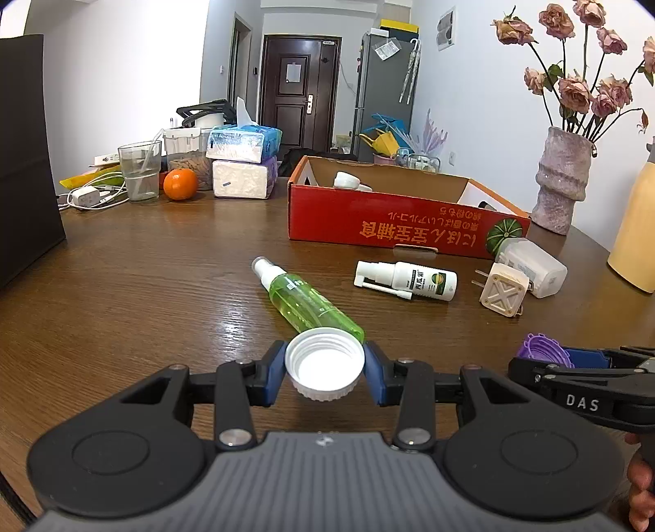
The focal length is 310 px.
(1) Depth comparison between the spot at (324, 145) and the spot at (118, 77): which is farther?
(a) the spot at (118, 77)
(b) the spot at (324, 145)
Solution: b
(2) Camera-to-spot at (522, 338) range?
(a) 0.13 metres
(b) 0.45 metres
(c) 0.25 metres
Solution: c
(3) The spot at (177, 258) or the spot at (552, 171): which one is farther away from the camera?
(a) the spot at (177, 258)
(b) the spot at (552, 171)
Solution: b
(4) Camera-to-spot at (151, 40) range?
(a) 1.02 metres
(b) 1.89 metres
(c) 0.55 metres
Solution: b
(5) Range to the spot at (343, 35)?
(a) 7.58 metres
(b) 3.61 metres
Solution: b
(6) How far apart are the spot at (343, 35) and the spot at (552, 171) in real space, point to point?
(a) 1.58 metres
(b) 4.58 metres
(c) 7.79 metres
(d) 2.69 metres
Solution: b
